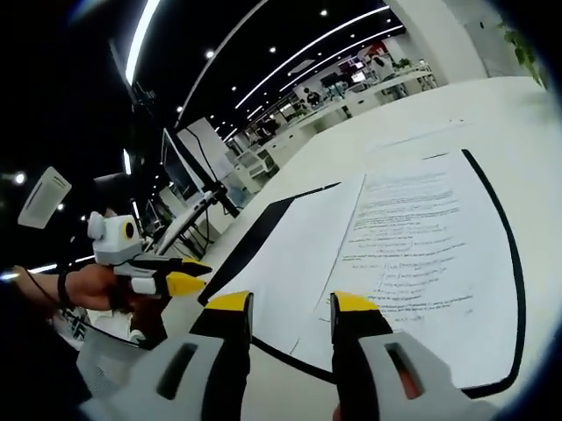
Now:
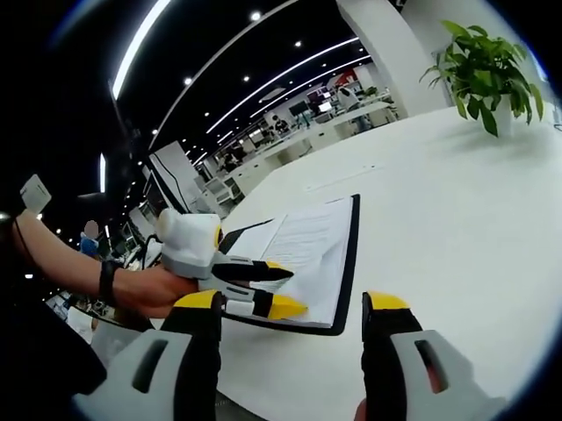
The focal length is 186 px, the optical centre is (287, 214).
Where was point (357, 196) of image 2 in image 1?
[467, 152]
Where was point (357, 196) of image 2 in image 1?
[466, 151]
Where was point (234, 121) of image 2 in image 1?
[264, 95]
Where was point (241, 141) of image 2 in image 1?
[271, 116]
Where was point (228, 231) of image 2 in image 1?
[270, 203]
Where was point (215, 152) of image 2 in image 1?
[245, 128]
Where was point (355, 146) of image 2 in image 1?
[418, 104]
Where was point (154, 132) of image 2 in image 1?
[179, 110]
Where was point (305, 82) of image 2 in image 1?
[334, 54]
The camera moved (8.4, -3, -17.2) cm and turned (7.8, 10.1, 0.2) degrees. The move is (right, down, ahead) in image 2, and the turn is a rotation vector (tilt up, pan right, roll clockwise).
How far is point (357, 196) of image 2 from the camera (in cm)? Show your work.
Match in image 1: (466, 151)
Lens distortion: too large to triangulate
Depth by eye ≈ 40.5 cm
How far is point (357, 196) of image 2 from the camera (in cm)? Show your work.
Match in image 1: (466, 151)
Lens distortion: too large to triangulate
Depth by eye ≈ 40.8 cm
